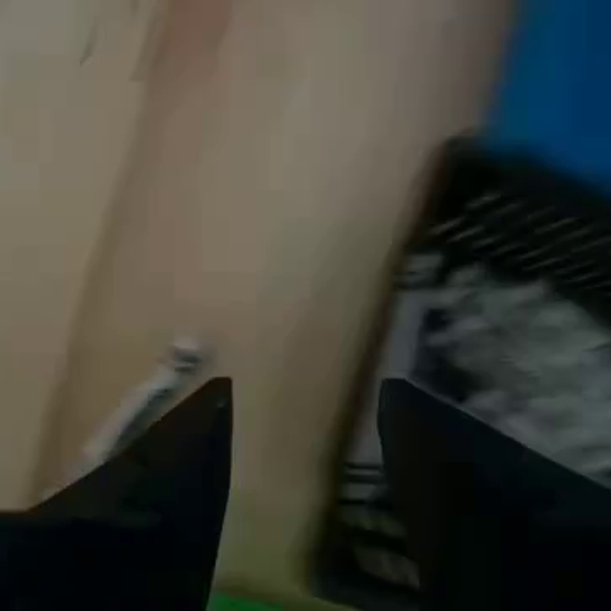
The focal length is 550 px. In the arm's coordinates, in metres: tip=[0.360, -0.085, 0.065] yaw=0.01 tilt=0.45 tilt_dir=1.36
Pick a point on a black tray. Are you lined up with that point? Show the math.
Black tray: pixel (596, 391)
Where the gripper would land: (269, 389)
Offset right in the image ≈ 0.109 m
Offset up in the image ≈ -0.001 m
Image right, in the arm's axes = (cos(yaw), sin(yaw)) = (cos(0.01), sin(0.01)) = (1.000, 0.010)
Image up, in the arm's axes = (-sin(yaw), cos(yaw)) = (-0.010, 1.000)
Move = offset right × image right + offset up × image up = 0.109 × (1.000, 0.010) + (-0.001) × (-0.010, 1.000) = (0.109, 0.000) m
Target = tip + move = (0.360, -0.085) + (0.109, 0.000) = (0.469, -0.085) m
Length of the move = √(0.109² + 0.000²) = 0.109 m
Lined up (within 0.02 m)? 0.109 ≥ 0.02, so no
